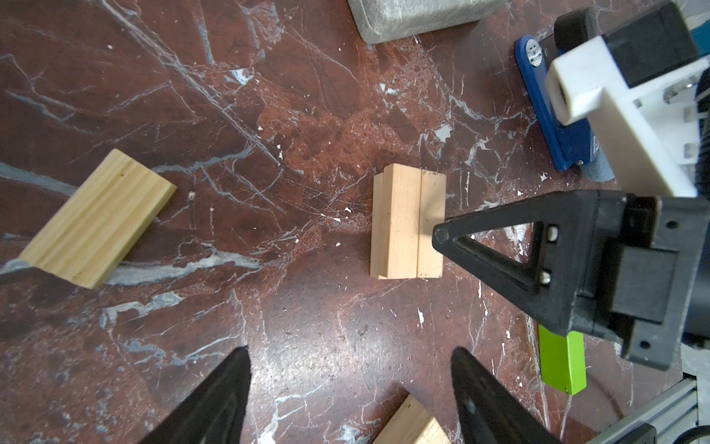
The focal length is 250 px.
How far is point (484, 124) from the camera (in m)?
0.257
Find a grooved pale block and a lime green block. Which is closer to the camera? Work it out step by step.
Grooved pale block: at (430, 262), depth ~ 18.6 cm
Lime green block: at (563, 366), depth ~ 26.0 cm
Compare the depths: 18.6 < 26.0
Closer: grooved pale block
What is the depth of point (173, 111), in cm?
14.8
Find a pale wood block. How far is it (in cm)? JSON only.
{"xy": [80, 247], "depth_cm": 12.0}
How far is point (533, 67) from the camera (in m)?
0.279
